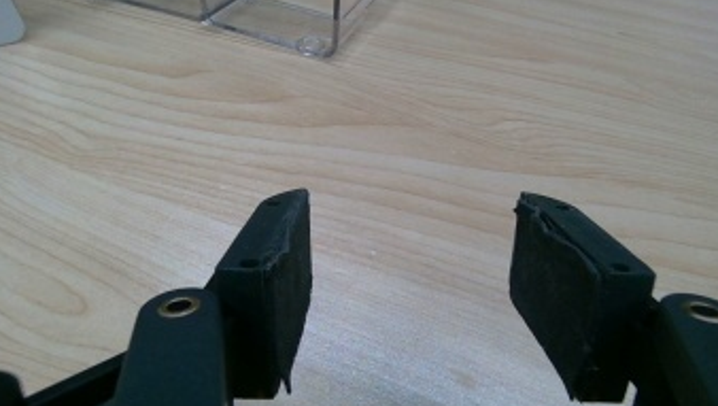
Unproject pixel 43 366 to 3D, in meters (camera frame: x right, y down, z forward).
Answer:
(-0.087, 0.045, 0.129)

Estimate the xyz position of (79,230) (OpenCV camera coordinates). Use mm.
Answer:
(-97, 10, 164)

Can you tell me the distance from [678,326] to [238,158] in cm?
16.6

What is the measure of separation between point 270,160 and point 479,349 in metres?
0.111

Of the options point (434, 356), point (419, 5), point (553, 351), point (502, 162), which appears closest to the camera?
point (553, 351)

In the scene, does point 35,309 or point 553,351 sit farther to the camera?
point 35,309

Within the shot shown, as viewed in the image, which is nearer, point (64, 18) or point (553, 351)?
point (553, 351)

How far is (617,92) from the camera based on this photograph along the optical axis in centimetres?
24.4

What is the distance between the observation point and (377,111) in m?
0.222

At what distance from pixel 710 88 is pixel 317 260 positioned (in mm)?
247

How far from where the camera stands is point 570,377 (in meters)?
0.078

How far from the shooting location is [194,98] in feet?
0.730

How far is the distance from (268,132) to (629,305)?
166 millimetres

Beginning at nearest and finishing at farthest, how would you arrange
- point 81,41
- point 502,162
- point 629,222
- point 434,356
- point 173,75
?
point 434,356 < point 629,222 < point 502,162 < point 173,75 < point 81,41

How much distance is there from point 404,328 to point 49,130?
17.2cm

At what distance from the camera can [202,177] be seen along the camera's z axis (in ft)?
0.607

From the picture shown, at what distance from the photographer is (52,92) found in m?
0.221

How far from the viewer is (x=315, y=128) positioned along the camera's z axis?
0.210 metres

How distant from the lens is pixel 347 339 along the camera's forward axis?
13.8 cm

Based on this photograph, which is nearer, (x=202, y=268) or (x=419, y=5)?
(x=202, y=268)

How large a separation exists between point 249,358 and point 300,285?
0.059 ft

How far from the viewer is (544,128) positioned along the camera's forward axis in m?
0.218

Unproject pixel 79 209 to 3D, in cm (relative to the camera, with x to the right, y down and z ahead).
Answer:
(-10.1, 0.2, 17.0)
